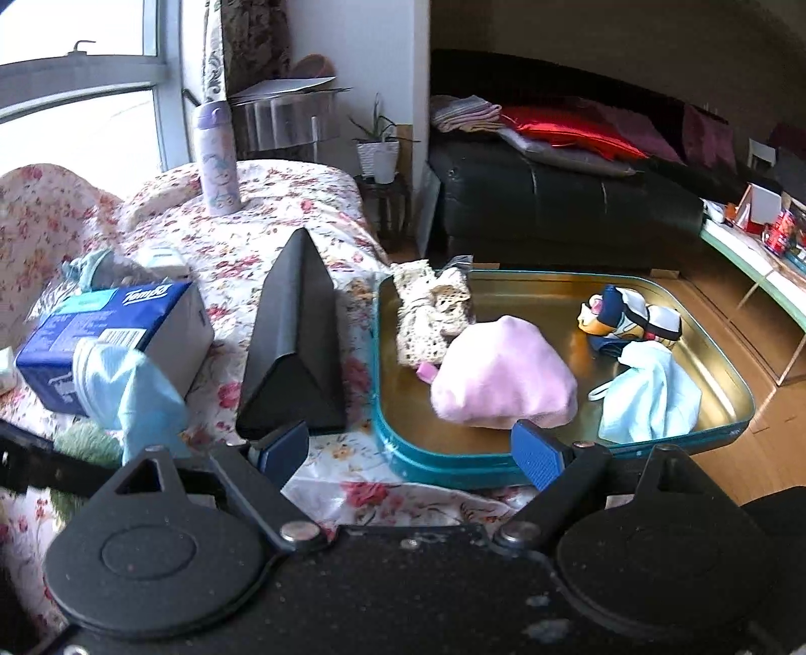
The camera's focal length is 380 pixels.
Which side of the frame should the arm head for if it wants to touch the light-blue face mask seen at 653,401: right or left?
(A) left (B) right
Answer: (B)
To get the round green looped-yarn scrubber seen at 107,453 sharp after focusing on the light-blue face mask seen at 653,401, would the focus have to move closer in?
(A) yes (B) no
Answer: (A)
In the picture, is moving to the tissue pack seen at 163,321 from the centre a move towards or away from the left edge?
(A) away from (B) towards
Answer: (B)
If the photo were cut vertically halfway between the light-blue face mask seen at 653,401 and the round green looped-yarn scrubber seen at 107,453, would the light-blue face mask seen at 653,401 be on the right or left piece?
(A) left (B) right
Answer: (B)
